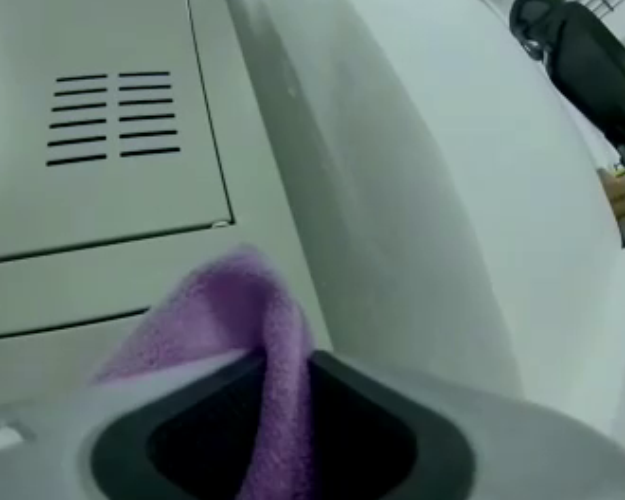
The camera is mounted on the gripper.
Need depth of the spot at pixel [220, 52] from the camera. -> The spot at pixel [220, 52] sits about 6.2 in away.
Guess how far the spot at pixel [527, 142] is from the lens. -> Approximately 7.7 in.
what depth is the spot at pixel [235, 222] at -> It's about 5.3 in away.
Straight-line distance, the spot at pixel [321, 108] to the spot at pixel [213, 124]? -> roughly 2.6 in
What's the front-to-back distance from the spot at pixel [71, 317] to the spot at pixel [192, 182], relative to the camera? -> Around 1.4 in deeper.
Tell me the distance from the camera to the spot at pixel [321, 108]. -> About 6.4 in from the camera.
